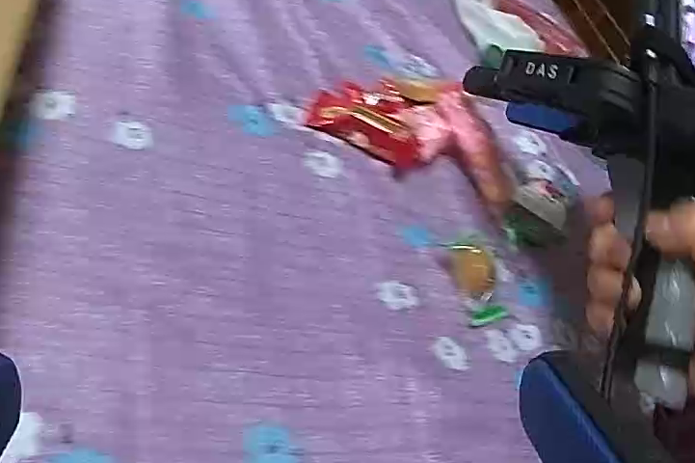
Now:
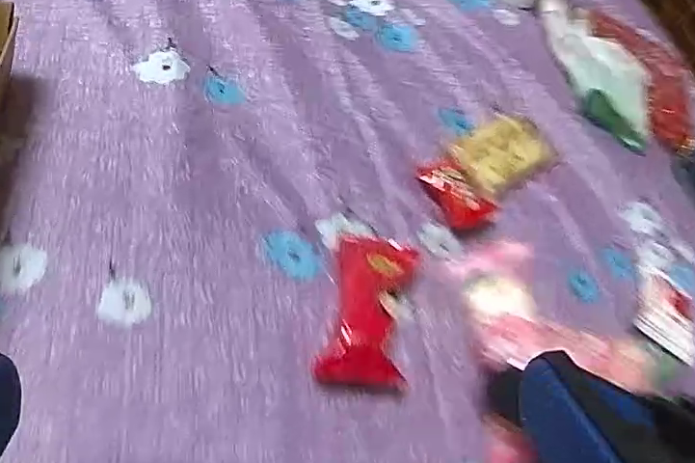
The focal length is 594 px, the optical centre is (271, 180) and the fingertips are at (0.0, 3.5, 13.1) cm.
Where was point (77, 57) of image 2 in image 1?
out of view
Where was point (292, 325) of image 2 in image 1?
[254, 163]
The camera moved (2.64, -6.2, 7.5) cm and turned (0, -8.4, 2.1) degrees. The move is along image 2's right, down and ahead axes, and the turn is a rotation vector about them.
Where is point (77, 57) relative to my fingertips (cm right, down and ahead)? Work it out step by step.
In image 1: out of view, so can't triangulate
Depth by eye ≈ 26.8 cm
Right of the camera ≈ -9.2 cm
Down from the camera ≈ -5.9 cm
Offset = (right, down, depth) - fingertips = (-9.2, -5.9, 26.8) - (0.0, 3.5, 13.1) = (-9.2, -9.4, 13.7) cm
Between the fingers? no
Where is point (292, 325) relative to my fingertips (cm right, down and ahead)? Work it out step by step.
In image 1: (254, 163)
Lens distortion: small
Without the rotation = (254, 163) rotated by (0, 8.4, -2.1) degrees = (341, 162)
Disparity in y = 162 - 325 = -163 px
Pixels from centre = 162 - 180 = -18 px
Depth = (focal length · move down - pixels from centre · move ahead) / disparity = (594 · (-6.2) - (-18) · 7.5) / (-163) = (-3682.8 - (-135)) / (-163) = -3547.8 / (-163) = 21.8 cm
Right of the camera = (x - centre x) · depth / focal length = (292 - 271) · 21.8 / 594 = 0.8 cm
Down from the camera = (y - centre y) · depth / focal length = (325 - 180) · 21.8 / 594 = 5.3 cm
Offset = (right, down, depth) - fingertips = (0.8, 5.3, 21.8) - (0.0, 3.5, 13.1) = (0.8, 1.8, 8.7) cm
Between the fingers? no
